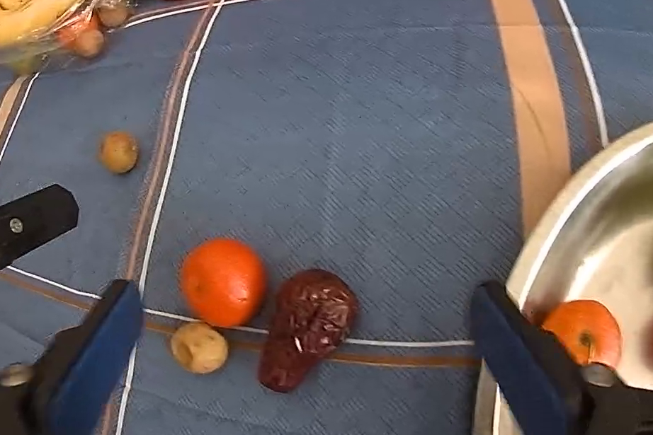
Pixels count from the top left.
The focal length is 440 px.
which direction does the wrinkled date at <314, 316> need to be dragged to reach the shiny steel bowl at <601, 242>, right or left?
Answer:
Right.
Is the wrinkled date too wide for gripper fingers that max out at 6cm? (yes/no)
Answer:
No.
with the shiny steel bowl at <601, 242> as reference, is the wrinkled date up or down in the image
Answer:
Down.
